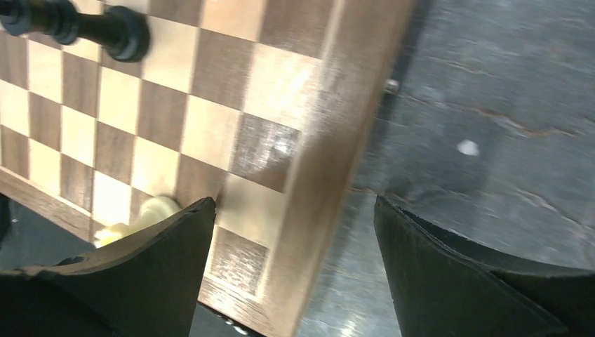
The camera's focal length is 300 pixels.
The camera is separated from the surface at (186, 288) by 0.11 meters.
The estimated distance from the surface at (31, 176) to the surface at (43, 18) is 0.15 meters.
As the crow flies, the surface at (582, 199) to the surface at (198, 31) is 0.18 meters.
Between the surface at (31, 176) and the surface at (198, 31), the one more in the foreground is the surface at (198, 31).
